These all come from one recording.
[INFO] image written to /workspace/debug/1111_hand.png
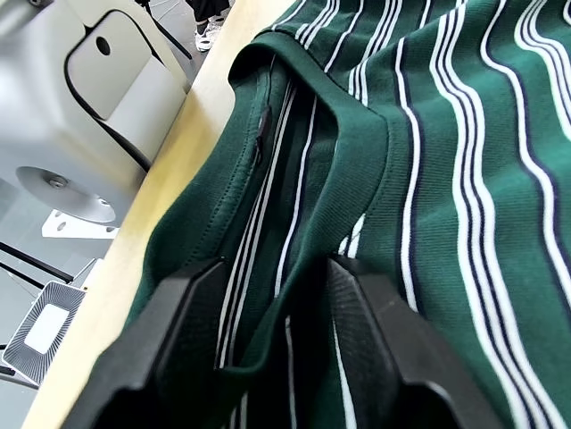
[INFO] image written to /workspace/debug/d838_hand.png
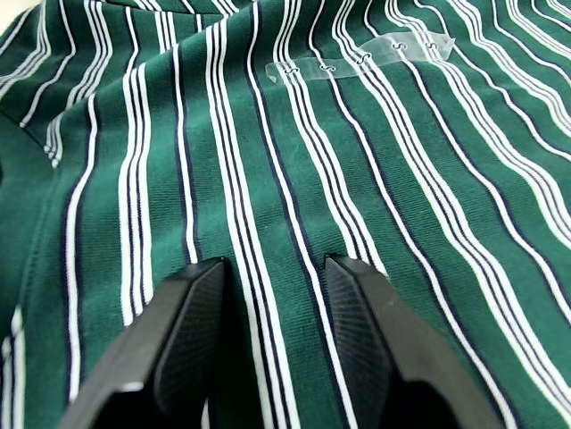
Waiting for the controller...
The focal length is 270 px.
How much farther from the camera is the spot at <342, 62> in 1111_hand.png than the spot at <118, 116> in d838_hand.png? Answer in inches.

1.1 inches

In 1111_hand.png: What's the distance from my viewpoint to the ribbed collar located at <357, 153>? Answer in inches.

3.9 inches

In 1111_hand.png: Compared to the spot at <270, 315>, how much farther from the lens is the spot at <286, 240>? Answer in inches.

1.3 inches

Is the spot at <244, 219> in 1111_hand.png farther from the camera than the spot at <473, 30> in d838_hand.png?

Nope

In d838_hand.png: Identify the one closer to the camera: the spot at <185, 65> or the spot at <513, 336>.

The spot at <513, 336>

